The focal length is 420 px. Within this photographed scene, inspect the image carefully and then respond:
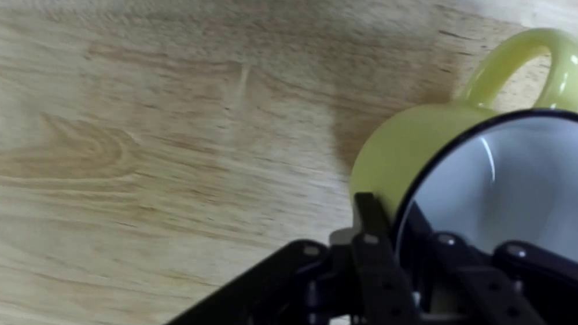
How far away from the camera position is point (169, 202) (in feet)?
0.859

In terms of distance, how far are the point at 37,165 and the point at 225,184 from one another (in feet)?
0.363

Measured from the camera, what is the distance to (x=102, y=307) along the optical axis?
289 mm

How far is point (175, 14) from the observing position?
8.98 inches

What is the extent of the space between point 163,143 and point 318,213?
0.101 meters

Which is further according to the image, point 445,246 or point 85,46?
point 85,46

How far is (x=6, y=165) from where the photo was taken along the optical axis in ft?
0.851

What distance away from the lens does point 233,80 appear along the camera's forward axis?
9.34 inches

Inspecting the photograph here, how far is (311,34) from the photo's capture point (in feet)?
0.747

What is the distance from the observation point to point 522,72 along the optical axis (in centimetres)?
22.8

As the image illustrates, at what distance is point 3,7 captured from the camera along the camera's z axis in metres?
0.232

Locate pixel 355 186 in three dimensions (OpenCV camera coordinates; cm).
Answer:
(3.2, 1.2, 20.2)

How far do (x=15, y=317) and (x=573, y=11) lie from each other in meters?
0.389

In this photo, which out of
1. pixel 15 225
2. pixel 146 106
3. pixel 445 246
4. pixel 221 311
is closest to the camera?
pixel 221 311

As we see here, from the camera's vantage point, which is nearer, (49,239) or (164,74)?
(164,74)

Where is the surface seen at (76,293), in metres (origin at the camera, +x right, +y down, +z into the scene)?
(-0.140, 0.087, 0.286)

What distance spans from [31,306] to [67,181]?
99 millimetres

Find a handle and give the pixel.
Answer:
(574, 72)
